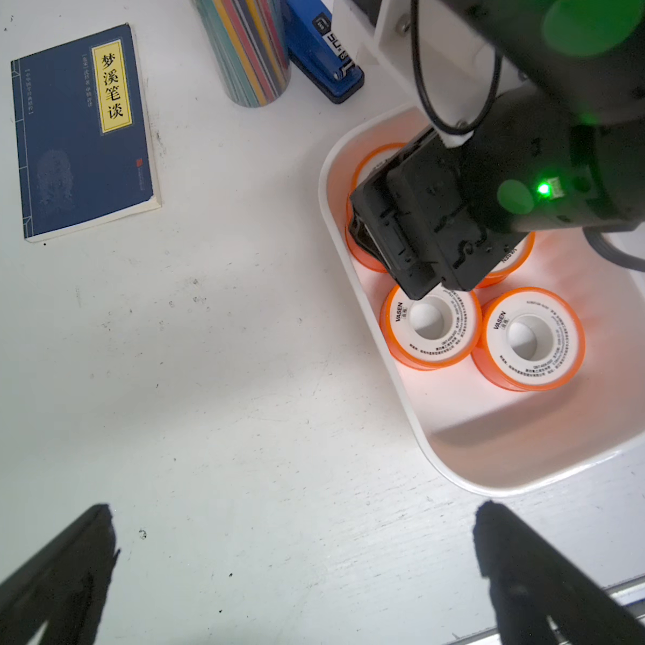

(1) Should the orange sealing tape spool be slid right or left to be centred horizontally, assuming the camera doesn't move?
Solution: Left.
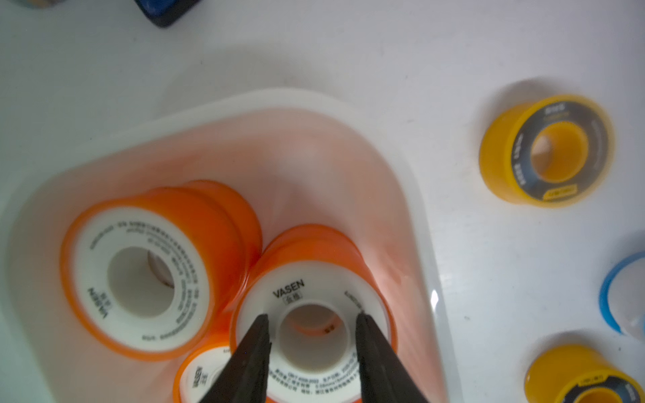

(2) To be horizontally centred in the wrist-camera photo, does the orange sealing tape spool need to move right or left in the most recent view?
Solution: Right.
